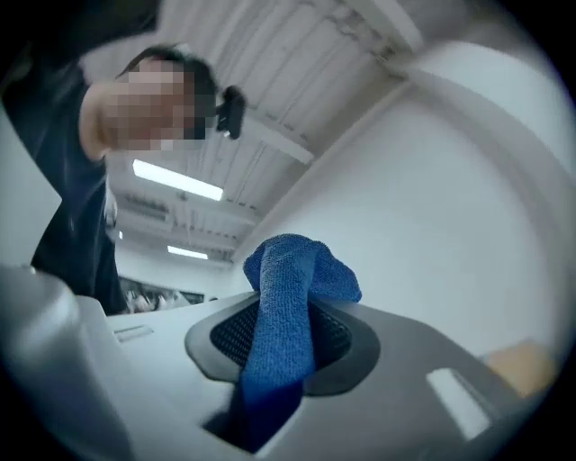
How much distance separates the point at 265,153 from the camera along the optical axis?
1.643 meters

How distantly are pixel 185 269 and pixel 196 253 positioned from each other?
0.584m

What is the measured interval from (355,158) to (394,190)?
0.495 metres

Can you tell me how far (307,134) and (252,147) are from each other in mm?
702

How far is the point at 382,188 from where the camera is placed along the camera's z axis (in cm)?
81.7

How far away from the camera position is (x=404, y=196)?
68.3 cm

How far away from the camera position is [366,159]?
3.154 feet

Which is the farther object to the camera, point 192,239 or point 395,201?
point 192,239

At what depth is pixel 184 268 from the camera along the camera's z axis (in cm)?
296.4

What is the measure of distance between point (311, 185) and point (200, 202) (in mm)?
1777

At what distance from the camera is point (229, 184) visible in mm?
2050

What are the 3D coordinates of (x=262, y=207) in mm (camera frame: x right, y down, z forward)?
(-458, -363, 2365)

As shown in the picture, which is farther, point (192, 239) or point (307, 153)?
point (192, 239)

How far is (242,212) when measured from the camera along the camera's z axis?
7.942 ft

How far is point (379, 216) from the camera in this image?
0.808 m

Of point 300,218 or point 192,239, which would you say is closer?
point 300,218

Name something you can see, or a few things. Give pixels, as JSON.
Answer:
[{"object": "cloth", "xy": [290, 307]}]

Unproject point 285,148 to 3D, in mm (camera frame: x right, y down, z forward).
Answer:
(-25, -852, 1325)
